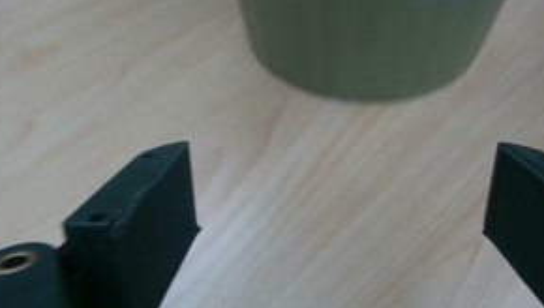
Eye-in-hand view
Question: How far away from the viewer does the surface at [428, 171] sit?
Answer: Around 20.6 centimetres

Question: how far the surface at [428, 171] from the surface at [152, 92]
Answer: Around 17.2 centimetres

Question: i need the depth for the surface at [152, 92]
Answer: Around 26.3 centimetres

